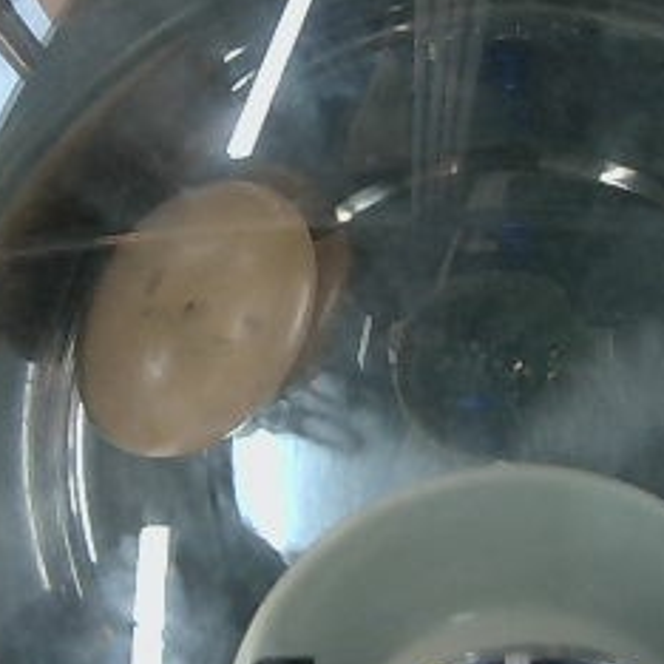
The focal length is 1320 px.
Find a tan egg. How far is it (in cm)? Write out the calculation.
Location: (205, 293)
Endpoints: (132, 449), (263, 188)
Span in pixels = sqrt((263 - 132)^2 + (449 - 188)^2) = 292 px
Actual span ≈ 5.2 cm
Distance = focal length * actual span / span in pixels = 1320 * 5.2 / 292 = 23.5 cm
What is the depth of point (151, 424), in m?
0.232
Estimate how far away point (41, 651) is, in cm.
21.8
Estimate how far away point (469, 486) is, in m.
0.163
